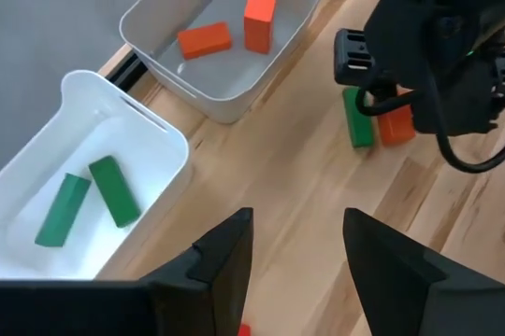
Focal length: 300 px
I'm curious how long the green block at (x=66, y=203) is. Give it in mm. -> 73mm
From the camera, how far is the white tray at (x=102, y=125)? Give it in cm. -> 34cm
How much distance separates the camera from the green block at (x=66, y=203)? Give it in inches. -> 12in
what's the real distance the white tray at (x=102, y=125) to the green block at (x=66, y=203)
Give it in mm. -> 92mm
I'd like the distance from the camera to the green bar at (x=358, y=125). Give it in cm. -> 36cm
